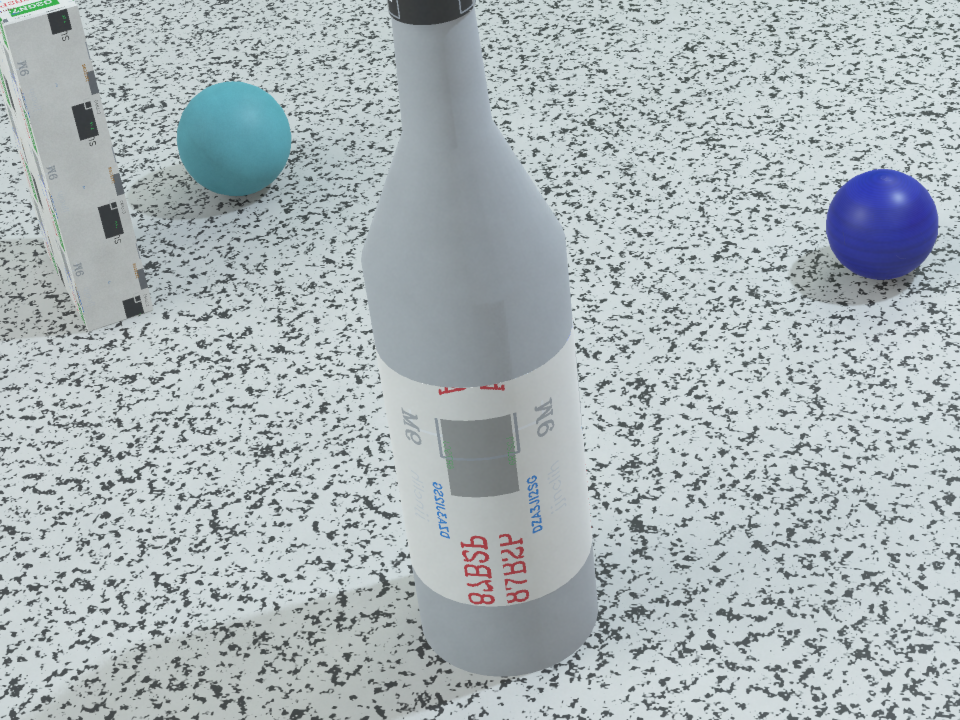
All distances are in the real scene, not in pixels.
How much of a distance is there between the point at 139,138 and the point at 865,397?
0.514m

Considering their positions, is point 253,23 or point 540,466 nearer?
point 540,466

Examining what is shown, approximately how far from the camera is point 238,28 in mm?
1286

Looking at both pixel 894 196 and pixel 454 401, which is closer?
pixel 454 401

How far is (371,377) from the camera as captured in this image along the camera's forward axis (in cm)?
94.2

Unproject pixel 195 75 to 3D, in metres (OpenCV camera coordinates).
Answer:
(-0.189, -0.189, 1.235)

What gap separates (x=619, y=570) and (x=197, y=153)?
0.398 m

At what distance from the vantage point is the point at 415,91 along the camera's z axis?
633 millimetres

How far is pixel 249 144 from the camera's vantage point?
1.059 m

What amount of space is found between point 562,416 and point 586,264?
0.310 metres

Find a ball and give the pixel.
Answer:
[882,224]

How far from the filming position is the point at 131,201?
110.9 cm

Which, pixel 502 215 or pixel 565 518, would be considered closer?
pixel 502 215

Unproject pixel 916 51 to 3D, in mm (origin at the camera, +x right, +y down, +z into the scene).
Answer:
(273, -193, 1160)

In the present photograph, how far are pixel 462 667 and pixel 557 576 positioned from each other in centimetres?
6.2

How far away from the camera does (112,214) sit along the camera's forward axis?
97.1 centimetres

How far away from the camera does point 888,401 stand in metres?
0.884

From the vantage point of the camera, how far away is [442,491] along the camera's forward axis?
0.711 meters
